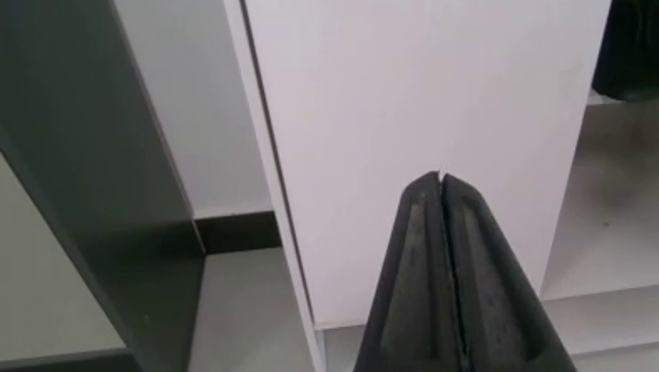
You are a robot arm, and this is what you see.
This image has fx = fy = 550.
As far as I can tell, the surface at <251, 262> is nine hundred six millimetres from the camera.
As far as I can tell, the surface at <266, 93> is four hundred thirty-five millimetres from the camera.
As far as I can tell, the surface at <318, 190> is four hundred ninety-seven millimetres from the camera.
As far as I can tell, the surface at <169, 17> is six hundred eighty-eight millimetres from the camera.
As far as I can tell, the surface at <397, 52> is four hundred three millimetres from the camera.
As far as I can tell, the surface at <609, 284> is six hundred eleven millimetres from the camera.
From the lens, the surface at <646, 309> is about six hundred ninety-six millimetres away.
Going straight from the surface at <646, 309> to the surface at <609, 284> covers one hundred forty-three millimetres.
